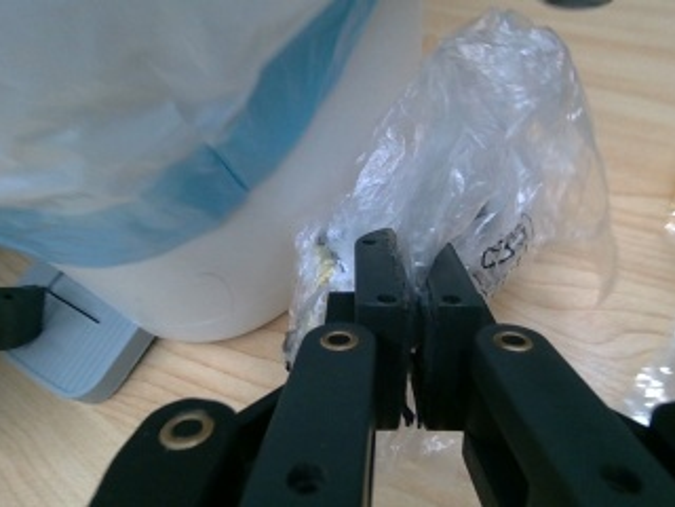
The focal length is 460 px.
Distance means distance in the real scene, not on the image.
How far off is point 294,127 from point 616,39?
22.0 centimetres

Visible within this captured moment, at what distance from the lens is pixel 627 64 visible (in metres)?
0.227

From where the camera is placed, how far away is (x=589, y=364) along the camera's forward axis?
146 mm

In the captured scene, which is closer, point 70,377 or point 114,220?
point 114,220

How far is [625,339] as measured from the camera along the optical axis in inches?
5.85

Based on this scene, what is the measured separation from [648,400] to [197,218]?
0.143 metres

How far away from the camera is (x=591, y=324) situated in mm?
153

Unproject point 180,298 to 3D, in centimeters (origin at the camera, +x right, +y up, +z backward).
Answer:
(-4.7, -1.4, -14.0)

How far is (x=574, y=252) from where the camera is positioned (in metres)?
0.170

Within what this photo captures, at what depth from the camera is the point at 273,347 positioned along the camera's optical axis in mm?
170

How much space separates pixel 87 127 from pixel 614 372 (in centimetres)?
15.8

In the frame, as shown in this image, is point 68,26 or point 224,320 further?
point 224,320

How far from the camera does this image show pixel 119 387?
170 mm

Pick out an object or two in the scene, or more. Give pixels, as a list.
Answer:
- crumpled clear wrapper (486, 180)

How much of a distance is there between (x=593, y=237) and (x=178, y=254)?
0.149 metres

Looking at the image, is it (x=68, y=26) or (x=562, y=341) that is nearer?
(x=68, y=26)

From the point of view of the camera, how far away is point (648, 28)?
0.240 meters

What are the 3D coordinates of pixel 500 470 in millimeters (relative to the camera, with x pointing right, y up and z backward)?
(25, -33, -68)
